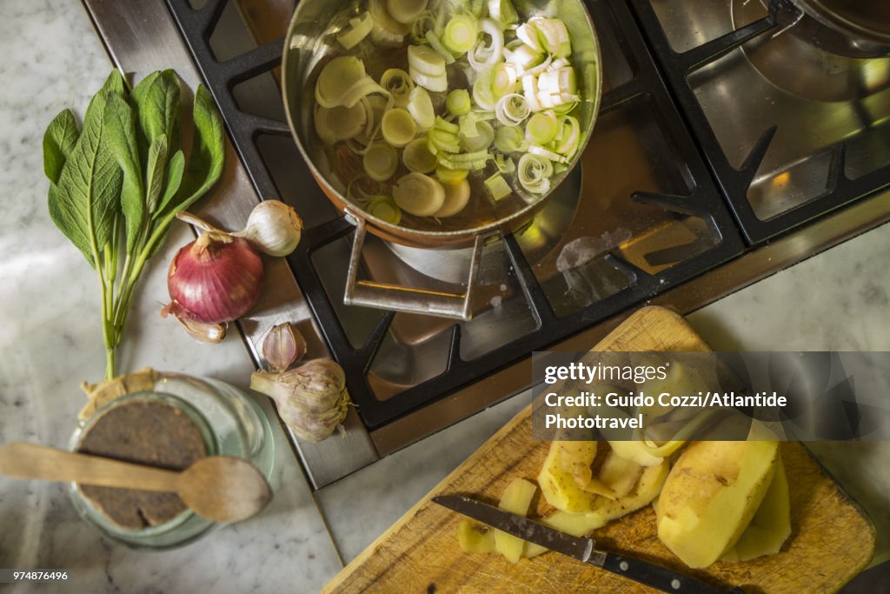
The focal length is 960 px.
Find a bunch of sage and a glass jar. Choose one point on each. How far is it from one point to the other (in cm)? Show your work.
Bunch of sage: pixel (126, 182), depth ≈ 64.4 cm
Glass jar: pixel (220, 439), depth ≈ 59.1 cm
Gap across the image ≈ 18.0 cm
Depth gap = 64.4 - 59.1 = 5.3 cm
Straight-line distance = sqrt(gap across the image^2 + depth gap^2) = sqrt(18.0^2 + 5.3^2) = 18.8 cm
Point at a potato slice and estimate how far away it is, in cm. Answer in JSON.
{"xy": [713, 495], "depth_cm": 64.6}
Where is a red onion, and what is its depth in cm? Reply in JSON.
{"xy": [215, 279], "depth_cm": 62.6}
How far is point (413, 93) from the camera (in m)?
0.655
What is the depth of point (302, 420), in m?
0.639
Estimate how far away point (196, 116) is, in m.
0.652
